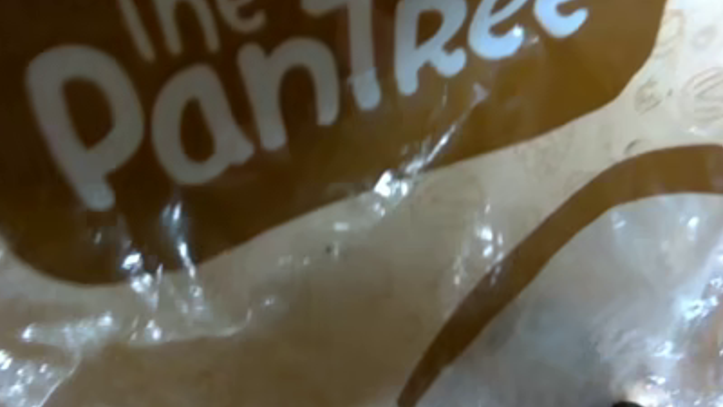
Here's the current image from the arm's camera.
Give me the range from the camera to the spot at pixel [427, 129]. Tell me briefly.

Roughly 77 millimetres.

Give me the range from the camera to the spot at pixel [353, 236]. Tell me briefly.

Roughly 80 millimetres.

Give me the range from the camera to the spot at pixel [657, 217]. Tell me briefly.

Roughly 86 millimetres.

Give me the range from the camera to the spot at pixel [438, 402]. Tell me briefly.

Roughly 88 millimetres.

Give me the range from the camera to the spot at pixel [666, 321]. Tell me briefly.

Roughly 92 millimetres.

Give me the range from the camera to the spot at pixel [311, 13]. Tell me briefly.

Roughly 69 millimetres.

